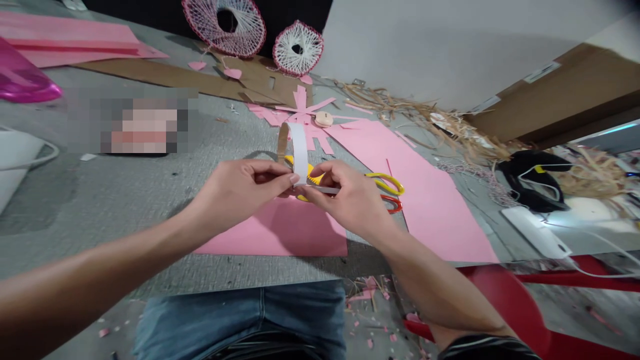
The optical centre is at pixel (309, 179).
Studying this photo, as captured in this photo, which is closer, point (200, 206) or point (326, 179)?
point (200, 206)

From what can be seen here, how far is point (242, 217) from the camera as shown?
14.4 cm

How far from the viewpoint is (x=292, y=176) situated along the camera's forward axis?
182mm

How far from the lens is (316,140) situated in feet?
1.26

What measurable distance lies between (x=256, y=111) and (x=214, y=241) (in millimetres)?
371

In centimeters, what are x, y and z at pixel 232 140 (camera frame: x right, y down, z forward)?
(-15.2, -10.2, 31.3)

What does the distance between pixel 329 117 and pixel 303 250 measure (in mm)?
404

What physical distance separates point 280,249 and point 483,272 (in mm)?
1151

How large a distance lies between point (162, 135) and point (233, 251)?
0.944ft

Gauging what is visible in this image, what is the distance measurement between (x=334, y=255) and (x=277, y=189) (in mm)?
175

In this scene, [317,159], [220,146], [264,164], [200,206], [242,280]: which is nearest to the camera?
[200,206]

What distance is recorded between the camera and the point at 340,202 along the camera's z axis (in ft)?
0.58

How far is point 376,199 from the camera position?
172 mm

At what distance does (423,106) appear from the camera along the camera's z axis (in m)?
0.74

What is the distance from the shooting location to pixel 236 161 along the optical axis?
15.9cm

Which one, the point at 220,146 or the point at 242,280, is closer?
the point at 242,280

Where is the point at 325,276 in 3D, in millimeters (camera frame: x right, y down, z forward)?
(21, 180, 221)

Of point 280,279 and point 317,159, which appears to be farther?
point 317,159

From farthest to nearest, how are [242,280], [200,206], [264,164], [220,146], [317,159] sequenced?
[317,159]
[220,146]
[242,280]
[264,164]
[200,206]

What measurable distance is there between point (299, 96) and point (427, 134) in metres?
0.51

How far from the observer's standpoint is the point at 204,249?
203mm

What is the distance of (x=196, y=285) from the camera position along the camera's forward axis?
18.1cm

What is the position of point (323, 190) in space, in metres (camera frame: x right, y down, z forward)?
(0.018, 0.018, 0.203)
